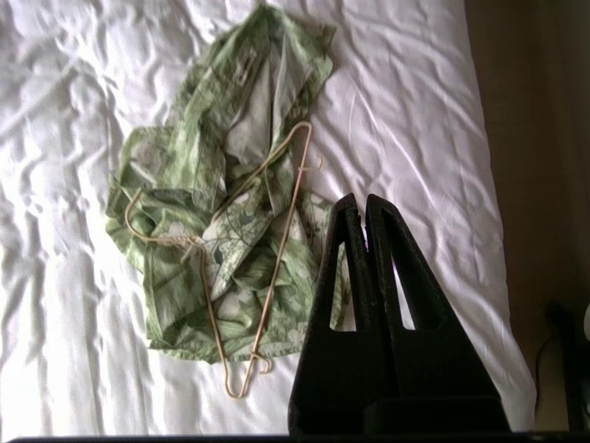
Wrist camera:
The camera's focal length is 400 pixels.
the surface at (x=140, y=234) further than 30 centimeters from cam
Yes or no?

yes

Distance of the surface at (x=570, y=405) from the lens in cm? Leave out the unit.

115

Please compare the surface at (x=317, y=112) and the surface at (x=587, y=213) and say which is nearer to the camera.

surface at (x=317, y=112)

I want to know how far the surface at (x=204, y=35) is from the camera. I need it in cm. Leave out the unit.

62

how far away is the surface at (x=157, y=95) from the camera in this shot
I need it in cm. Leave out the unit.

61

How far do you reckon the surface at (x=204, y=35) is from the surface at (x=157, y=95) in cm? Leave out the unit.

12

